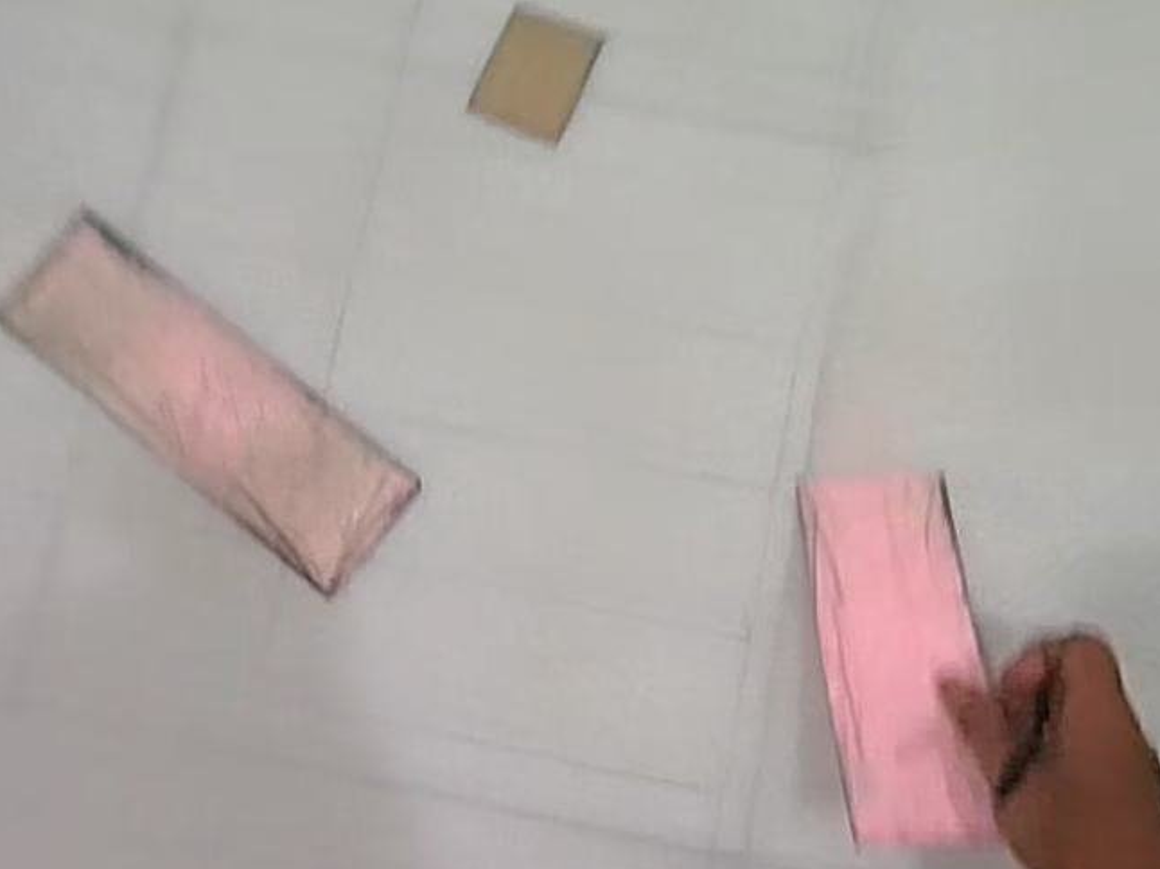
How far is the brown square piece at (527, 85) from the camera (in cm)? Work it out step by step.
Edges: (564, 18), (516, 136)
True size ≈ 7.4 cm
Size in pixels = √((564 - 516)² + (136 - 18)²) = 127 px
Focal length ≈ 1060 px
Distance = focal length · true size / size in pixels = 1060 · 7.4 / 127 = 61.8 cm
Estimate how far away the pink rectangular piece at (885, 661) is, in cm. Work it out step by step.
Edges: (875, 474), (925, 850)
True size ≈ 18.9 cm
Size in pixels = √((925 - 875)² + (850 - 474)²) = 379 px
Distance = focal length · true size / size in pixels = 1060 · 18.9 / 379 = 52.9 cm
